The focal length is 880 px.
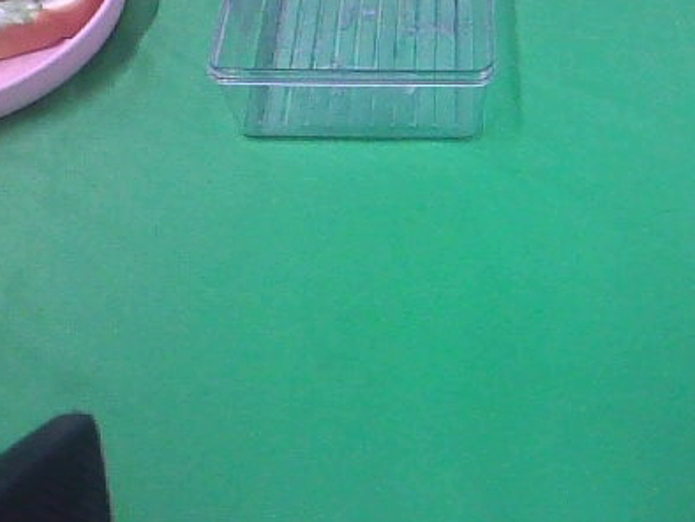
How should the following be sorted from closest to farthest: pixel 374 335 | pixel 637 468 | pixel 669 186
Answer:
pixel 637 468 → pixel 374 335 → pixel 669 186

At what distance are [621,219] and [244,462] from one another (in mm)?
200

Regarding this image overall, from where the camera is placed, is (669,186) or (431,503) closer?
(431,503)

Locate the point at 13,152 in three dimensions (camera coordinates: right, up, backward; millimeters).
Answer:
(-164, 54, -452)

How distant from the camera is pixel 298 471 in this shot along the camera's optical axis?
349mm

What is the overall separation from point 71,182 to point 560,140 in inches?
9.42

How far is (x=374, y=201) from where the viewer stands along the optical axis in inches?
16.50

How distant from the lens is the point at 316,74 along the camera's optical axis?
40.8 centimetres

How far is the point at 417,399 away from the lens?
361mm

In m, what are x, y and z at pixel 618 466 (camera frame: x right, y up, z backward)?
(0.105, -0.080, -0.338)

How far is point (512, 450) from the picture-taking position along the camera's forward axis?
0.345m

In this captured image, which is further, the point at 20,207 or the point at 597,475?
the point at 20,207

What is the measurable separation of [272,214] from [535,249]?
0.407ft

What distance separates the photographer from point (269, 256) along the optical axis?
406mm

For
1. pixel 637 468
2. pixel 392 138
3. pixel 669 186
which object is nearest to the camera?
pixel 637 468

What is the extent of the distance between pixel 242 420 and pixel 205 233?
97 millimetres

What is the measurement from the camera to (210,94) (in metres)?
0.465

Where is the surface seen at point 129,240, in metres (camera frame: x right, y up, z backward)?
(-0.100, 0.010, -0.417)

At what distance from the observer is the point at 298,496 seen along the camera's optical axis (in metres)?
0.344

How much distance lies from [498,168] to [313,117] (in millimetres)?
95

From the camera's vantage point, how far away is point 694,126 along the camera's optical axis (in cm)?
42.9

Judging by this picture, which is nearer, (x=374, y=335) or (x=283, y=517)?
(x=283, y=517)

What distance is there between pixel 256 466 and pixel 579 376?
0.443ft
